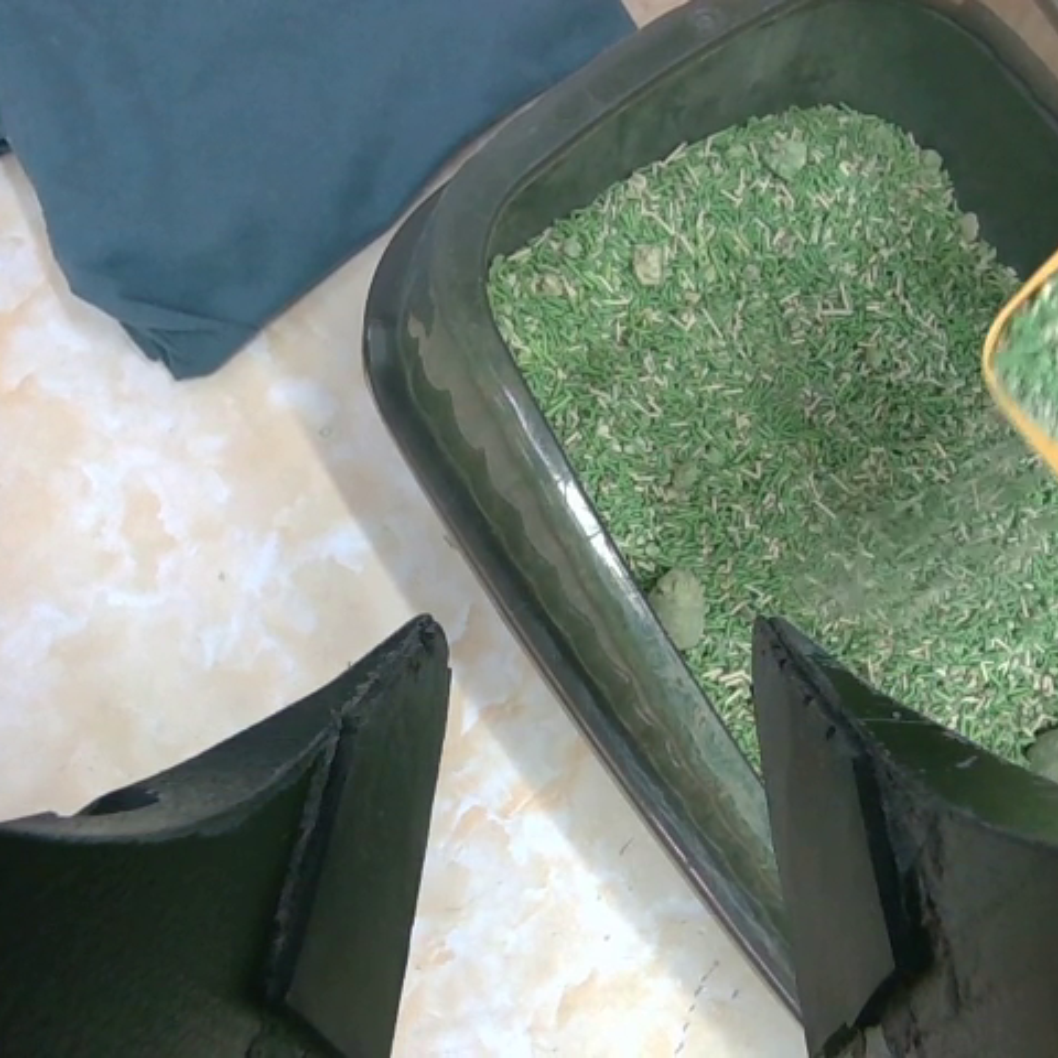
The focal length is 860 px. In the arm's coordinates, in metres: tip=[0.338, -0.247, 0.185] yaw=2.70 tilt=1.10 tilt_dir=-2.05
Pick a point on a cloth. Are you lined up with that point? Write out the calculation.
Cloth: at (214, 148)
Going straight down, the gripper lands at: (576, 676)
Offset right in the picture ≈ -0.127 m
Offset up in the picture ≈ 0.182 m
Picture right, in the arm's axes = (cos(yaw), sin(yaw)) = (cos(2.70), sin(2.70)) = (-0.904, 0.427)
Picture up, in the arm's axes = (-sin(yaw), cos(yaw)) = (-0.427, -0.904)
Move = offset right * picture right + offset up * picture up = -0.127 * (-0.904, 0.427) + 0.182 * (-0.427, -0.904) = (0.037, -0.219) m
Target = tip + move = (0.338, -0.247) + (0.037, -0.219) = (0.375, -0.466) m
Length of the move = sqrt(0.037^2 + (-0.219)^2) = 0.222 m
Lined up (within 0.02 m)? 0.222 >= 0.02, so no
